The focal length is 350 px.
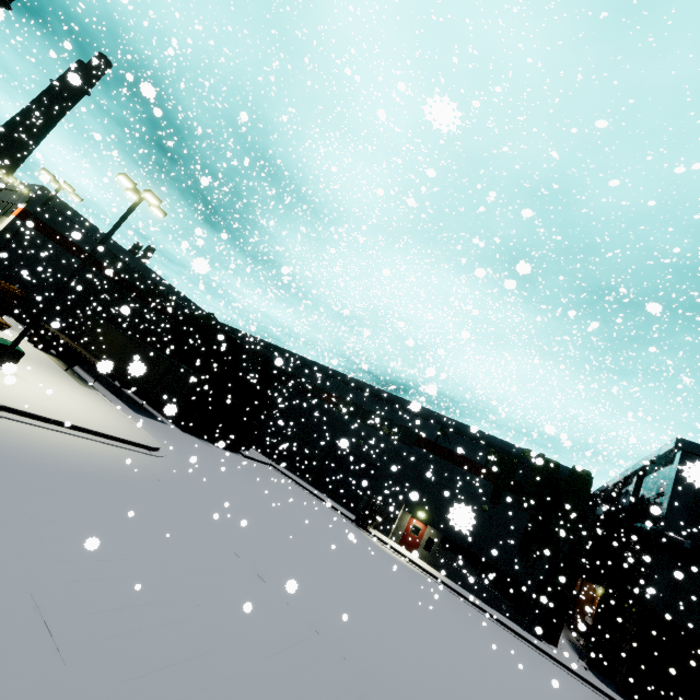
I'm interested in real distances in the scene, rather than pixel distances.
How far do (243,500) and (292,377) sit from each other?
881 inches

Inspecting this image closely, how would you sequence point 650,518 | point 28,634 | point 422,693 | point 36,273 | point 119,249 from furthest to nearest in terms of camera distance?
point 119,249 → point 36,273 → point 650,518 → point 422,693 → point 28,634

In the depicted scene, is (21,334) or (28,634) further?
(21,334)

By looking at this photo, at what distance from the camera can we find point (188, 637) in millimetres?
6473

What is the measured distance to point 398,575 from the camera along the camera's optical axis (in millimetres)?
19312

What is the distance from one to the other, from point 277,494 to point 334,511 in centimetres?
724

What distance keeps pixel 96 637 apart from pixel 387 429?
27.8 meters

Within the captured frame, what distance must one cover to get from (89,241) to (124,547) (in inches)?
1413

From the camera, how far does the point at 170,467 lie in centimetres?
1559

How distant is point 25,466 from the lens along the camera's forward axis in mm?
9086

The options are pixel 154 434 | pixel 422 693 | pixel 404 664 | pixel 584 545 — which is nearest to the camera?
pixel 422 693

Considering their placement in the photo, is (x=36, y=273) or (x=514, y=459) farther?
(x=36, y=273)

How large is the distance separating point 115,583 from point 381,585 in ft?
41.1

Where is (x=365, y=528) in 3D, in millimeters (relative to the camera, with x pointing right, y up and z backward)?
(1186, -13372, -26172)

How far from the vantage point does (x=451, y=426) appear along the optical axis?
29781 mm

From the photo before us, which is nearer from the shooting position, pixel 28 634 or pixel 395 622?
pixel 28 634

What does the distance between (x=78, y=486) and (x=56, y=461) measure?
1474 mm

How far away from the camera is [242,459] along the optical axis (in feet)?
89.8

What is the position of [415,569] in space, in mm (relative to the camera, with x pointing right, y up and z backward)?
(4349, -14656, -23391)

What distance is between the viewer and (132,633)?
5863 mm

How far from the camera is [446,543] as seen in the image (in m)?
26.3

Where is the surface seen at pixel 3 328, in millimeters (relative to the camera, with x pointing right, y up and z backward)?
(-22980, 1416, -23234)

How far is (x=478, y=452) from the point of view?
1112 inches
